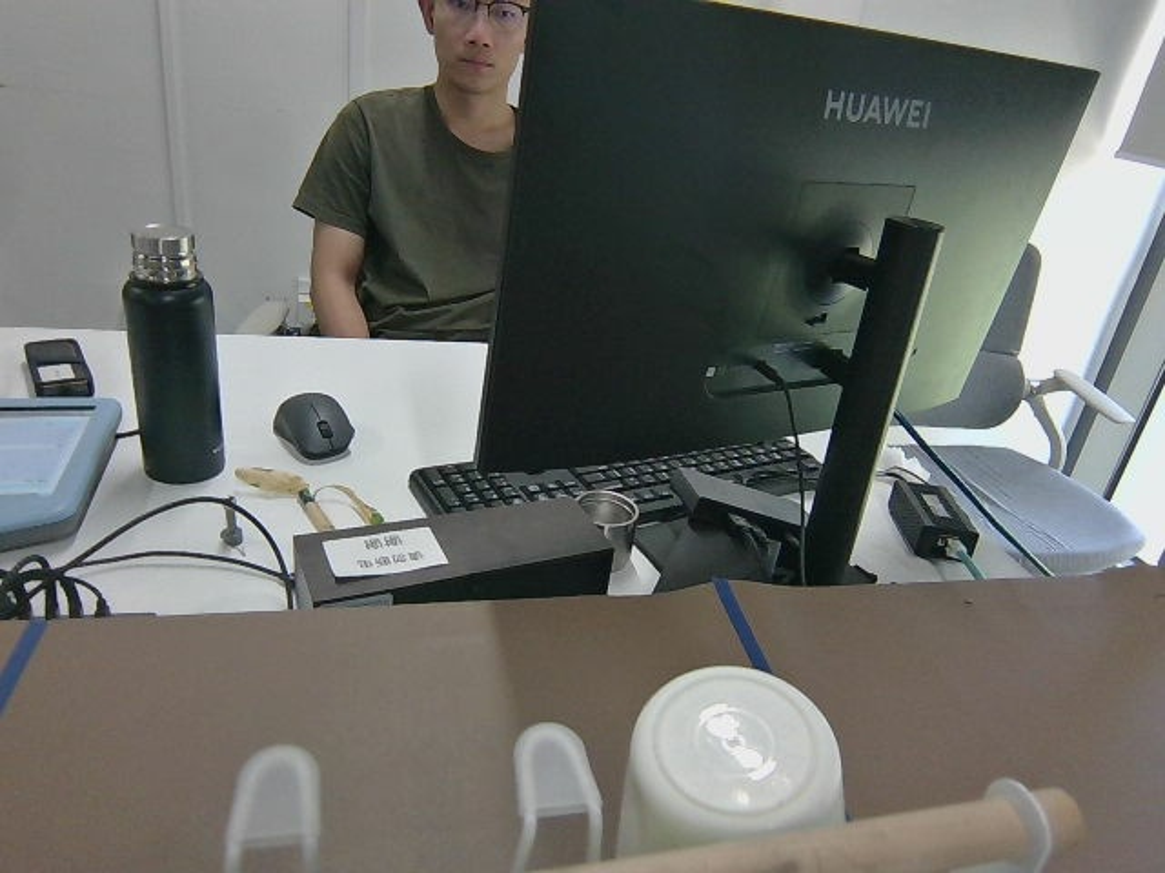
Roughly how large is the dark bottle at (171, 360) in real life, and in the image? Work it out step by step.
Actual size ≈ 23.1 cm
Edges: (161, 225), (182, 483)
Size in pixels = √((182 − 161)² + (483 − 225)²) = 259 px
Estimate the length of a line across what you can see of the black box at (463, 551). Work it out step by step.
Actual size ≈ 23.0 cm
Edges: (296, 560), (609, 545)
Size in pixels = √((609 − 296)² + (560 − 545)²) = 313 px
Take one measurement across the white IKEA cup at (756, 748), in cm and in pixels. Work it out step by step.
Actual size ≈ 5.8 cm
Edges: (629, 767), (834, 737)
Size in pixels = √((834 − 629)² + (767 − 737)²) = 207 px
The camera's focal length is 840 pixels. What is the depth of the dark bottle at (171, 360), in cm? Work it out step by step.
Distance from the camera = focal length × actual size ÷ size in pixels = 840 × 23.1 ÷ 259 = 74.9 cm
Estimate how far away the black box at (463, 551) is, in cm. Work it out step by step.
Distance from the camera = focal length × actual size ÷ size in pixels = 840 × 23.0 ÷ 313 = 61.7 cm
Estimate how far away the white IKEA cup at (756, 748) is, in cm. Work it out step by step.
Distance from the camera = focal length × actual size ÷ size in pixels = 840 × 5.8 ÷ 207 = 23.5 cm
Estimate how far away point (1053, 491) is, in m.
1.703
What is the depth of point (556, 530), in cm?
66.4
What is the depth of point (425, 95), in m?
1.439
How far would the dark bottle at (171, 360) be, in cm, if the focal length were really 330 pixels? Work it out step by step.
Distance from the camera = focal length × actual size ÷ size in pixels = 330 × 23.1 ÷ 259 = 29.4 cm
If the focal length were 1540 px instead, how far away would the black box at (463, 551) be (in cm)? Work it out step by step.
Distance from the camera = focal length × actual size ÷ size in pixels = 1540 × 23.0 ÷ 313 = 113.2 cm
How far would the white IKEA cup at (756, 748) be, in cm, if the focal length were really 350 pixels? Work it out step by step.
Distance from the camera = focal length × actual size ÷ size in pixels = 350 × 5.8 ÷ 207 = 9.8 cm
